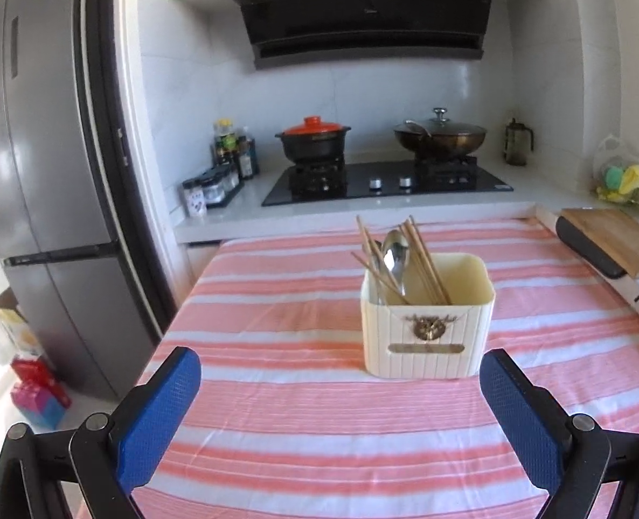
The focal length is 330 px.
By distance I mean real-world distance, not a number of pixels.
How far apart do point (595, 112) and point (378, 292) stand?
961 millimetres

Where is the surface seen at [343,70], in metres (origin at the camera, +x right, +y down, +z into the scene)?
(0.087, -0.755, 1.174)

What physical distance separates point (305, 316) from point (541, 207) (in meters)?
0.697

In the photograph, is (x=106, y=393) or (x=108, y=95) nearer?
(x=108, y=95)

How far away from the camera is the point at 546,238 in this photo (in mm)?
696

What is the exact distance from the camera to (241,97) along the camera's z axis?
1.240 metres

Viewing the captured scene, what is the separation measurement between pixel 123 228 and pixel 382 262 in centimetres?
73.8

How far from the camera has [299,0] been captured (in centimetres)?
87.4

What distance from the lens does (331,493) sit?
0.941 feet

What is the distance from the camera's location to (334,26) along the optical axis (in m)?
0.962

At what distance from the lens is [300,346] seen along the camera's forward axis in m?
0.497

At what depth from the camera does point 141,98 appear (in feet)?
2.280

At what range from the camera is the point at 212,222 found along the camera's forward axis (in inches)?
35.20

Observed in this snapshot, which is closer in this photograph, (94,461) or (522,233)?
(94,461)

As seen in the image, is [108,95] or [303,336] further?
[108,95]

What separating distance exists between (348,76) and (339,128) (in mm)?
358

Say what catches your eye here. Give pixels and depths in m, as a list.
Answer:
- red-lidded pot [313, 139]: 0.986 m
- cream holder box [426, 325]: 0.364 m
- striped pink cloth [342, 427]: 0.363 m

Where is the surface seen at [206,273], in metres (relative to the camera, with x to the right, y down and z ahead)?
(-0.262, 0.032, 0.739)
